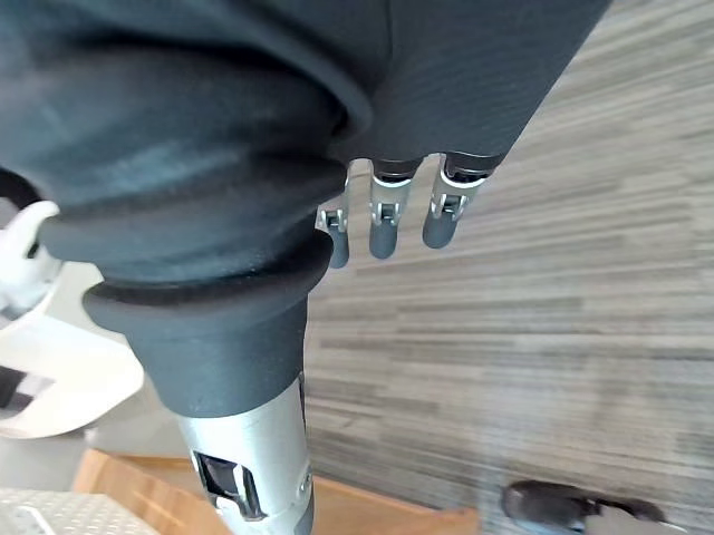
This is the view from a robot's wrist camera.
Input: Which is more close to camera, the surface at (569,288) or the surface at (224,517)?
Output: The surface at (224,517)
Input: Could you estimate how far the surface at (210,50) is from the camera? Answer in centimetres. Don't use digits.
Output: Four centimetres
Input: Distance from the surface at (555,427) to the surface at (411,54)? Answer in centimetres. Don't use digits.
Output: Sixty centimetres
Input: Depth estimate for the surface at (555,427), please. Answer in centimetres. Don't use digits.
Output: Fifty-one centimetres
